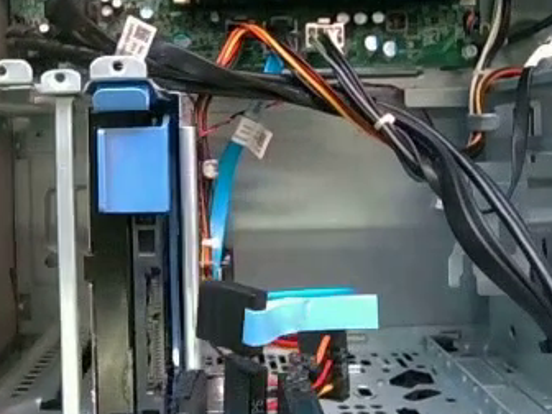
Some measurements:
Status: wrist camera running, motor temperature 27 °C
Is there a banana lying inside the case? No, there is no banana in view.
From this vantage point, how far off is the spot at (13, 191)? approx. 33.9 centimetres
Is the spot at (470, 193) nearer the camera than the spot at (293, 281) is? yes
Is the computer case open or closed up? Open, with the inside showing
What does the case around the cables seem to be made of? It seems to be made of grey sheet metal.
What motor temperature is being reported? 27 °C
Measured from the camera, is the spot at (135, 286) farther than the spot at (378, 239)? no
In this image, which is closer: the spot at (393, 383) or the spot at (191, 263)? the spot at (191, 263)
